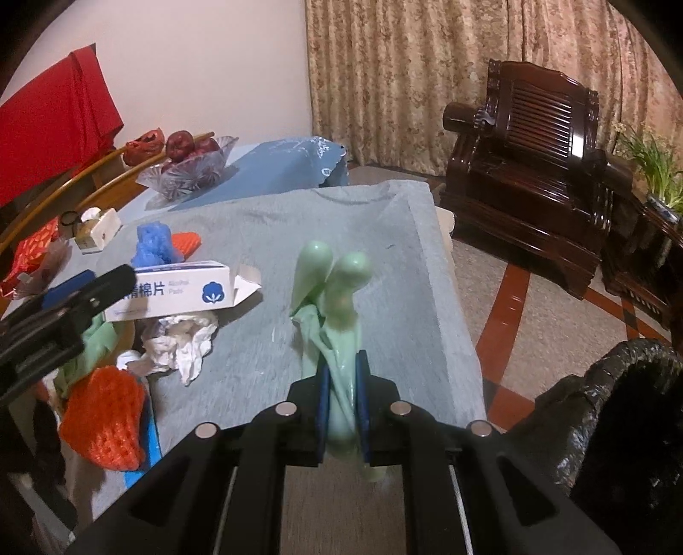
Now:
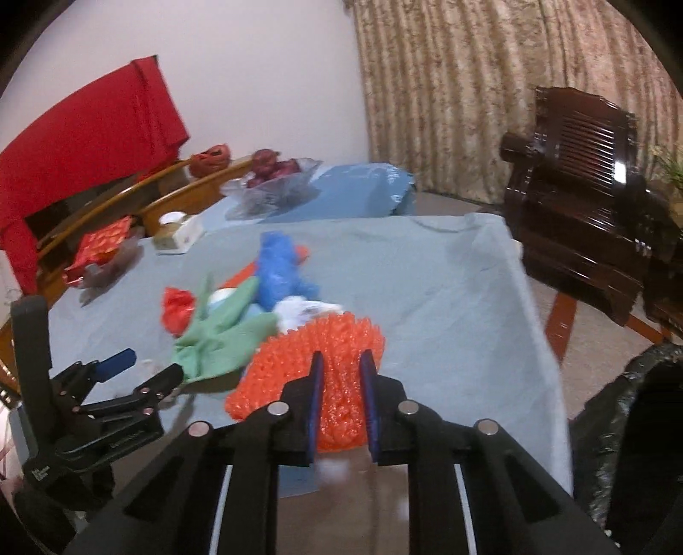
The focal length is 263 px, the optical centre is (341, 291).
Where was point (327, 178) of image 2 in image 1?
[251, 155]
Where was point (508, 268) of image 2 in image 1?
[418, 244]
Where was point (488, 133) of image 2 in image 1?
[435, 105]
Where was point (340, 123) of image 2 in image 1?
[281, 99]
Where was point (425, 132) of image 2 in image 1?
[370, 106]
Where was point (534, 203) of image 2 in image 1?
[480, 174]
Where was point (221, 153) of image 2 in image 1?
[154, 138]
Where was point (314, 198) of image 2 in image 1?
[229, 178]
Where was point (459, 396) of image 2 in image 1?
hidden
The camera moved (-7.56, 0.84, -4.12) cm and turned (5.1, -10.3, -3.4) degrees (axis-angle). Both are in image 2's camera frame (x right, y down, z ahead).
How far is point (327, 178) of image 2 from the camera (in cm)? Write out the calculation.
Match in image 1: (251, 155)
Lens distortion: too large to triangulate
Depth: about 79.7 cm
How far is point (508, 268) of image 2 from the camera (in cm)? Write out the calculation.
Match in image 1: (418, 244)
Lens distortion: too large to triangulate
Depth: about 23.9 cm
